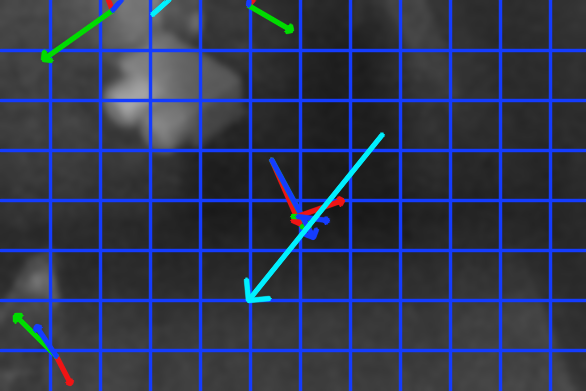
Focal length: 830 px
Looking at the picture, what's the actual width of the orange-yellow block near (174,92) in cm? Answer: 7.1 centimetres
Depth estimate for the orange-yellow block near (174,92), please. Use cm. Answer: 45.4 centimetres
